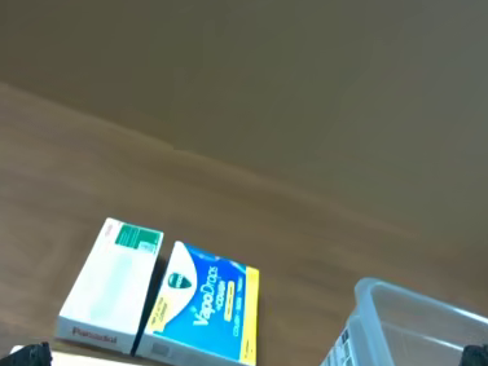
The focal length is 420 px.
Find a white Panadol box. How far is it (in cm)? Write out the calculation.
Position in the image: (99, 318)
Edges: (79, 276), (145, 294)
Apparent size = sqrt((145 - 79)^2 + (294 - 276)^2) = 68 px
Actual size ≈ 4.8 cm
Distance = focal length * actual size / apparent size = 420 * 4.8 / 68 = 29.6 cm
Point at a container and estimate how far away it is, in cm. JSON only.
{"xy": [409, 331], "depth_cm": 31.0}
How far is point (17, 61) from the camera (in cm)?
53.6
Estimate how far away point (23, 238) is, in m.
0.338
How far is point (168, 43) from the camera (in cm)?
53.2
